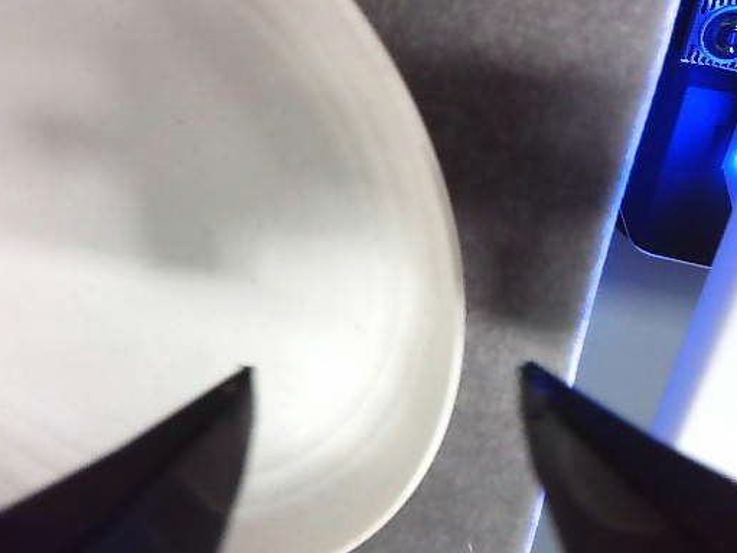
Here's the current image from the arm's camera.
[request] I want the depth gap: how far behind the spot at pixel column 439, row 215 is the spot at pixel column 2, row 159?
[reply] approx. 0.044 metres
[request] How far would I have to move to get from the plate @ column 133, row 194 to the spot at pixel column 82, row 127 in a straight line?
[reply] approx. 0.019 metres
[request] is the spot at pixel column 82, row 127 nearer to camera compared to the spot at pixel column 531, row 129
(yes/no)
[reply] no
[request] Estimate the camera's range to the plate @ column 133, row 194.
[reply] approx. 0.165 metres
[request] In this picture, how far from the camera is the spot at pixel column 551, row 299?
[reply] approx. 0.150 metres
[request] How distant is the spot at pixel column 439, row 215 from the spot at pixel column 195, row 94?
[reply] approx. 0.062 metres
